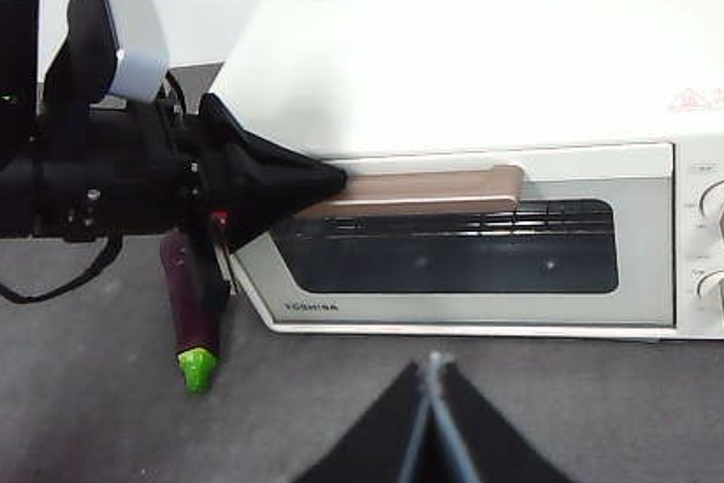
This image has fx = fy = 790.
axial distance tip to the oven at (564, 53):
0.36 m
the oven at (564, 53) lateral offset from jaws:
right: 0.08 m
